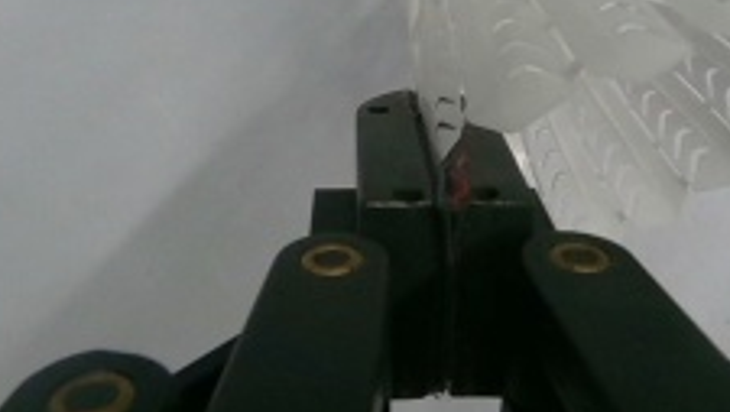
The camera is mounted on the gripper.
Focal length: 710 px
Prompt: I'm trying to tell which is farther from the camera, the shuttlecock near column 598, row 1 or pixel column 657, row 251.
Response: Pixel column 657, row 251.

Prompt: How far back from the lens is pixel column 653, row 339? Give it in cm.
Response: Roughly 6.7 cm.

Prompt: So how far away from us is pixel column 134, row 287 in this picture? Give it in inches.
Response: Roughly 5.3 in.

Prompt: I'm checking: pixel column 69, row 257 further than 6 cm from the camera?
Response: Yes.

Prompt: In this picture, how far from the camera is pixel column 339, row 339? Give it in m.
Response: Roughly 0.068 m.

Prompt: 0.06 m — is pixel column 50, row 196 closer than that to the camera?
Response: No.

